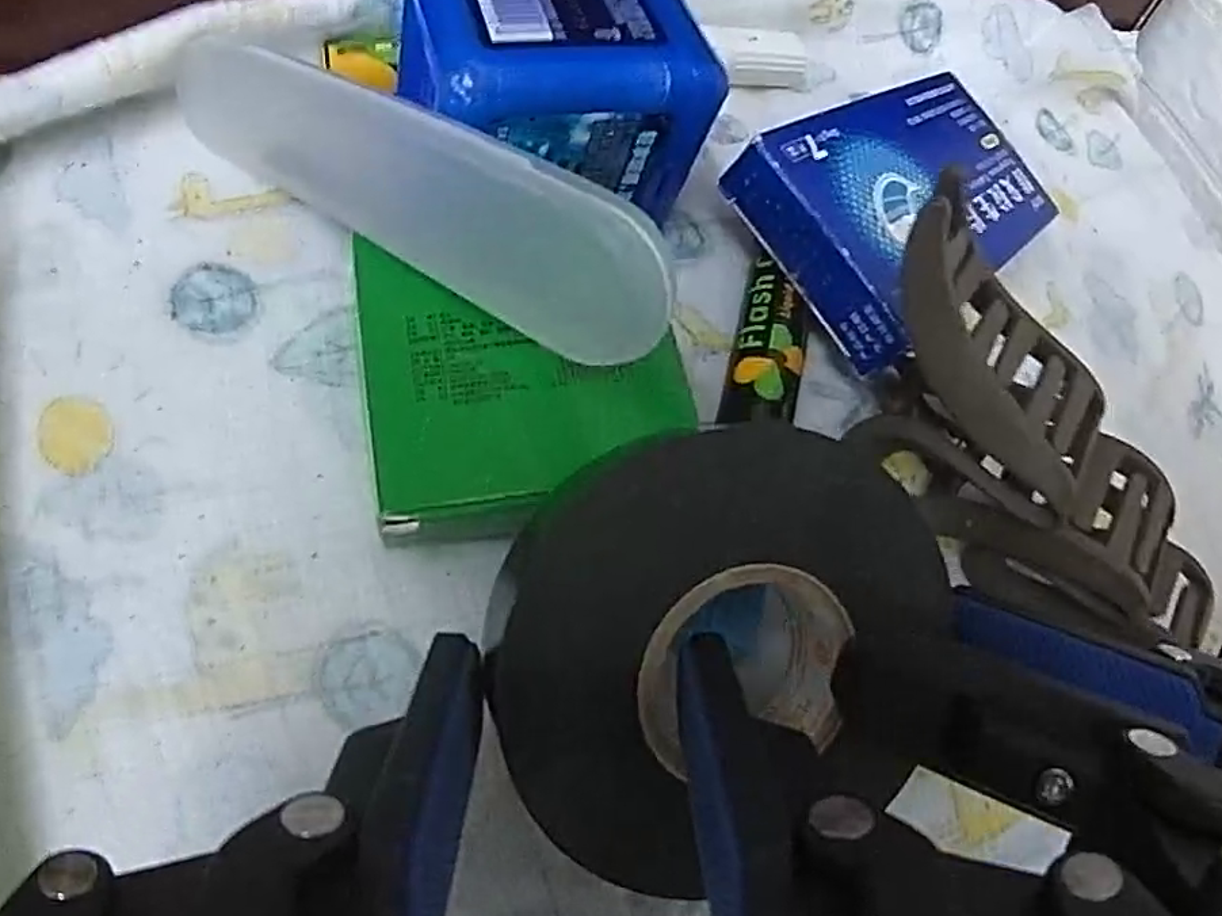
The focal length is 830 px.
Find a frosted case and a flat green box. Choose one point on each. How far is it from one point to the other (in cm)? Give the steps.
Frosted case: pixel (431, 203), depth: about 13.6 cm
Flat green box: pixel (499, 434), depth: about 14.2 cm
Offset across the image: about 4.1 cm
Depth offset = 14.2 - 13.6 = 0.6 cm
Total distance = sqrt(offset across the image^2 + depth offset^2) = sqrt(4.1^2 + 0.6^2) = 4.1 cm
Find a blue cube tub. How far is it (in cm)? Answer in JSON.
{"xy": [566, 68], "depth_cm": 13.8}
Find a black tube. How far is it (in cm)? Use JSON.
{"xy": [763, 352], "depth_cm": 17.1}
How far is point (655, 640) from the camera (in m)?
0.111
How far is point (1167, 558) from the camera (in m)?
0.146
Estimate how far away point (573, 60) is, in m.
0.138
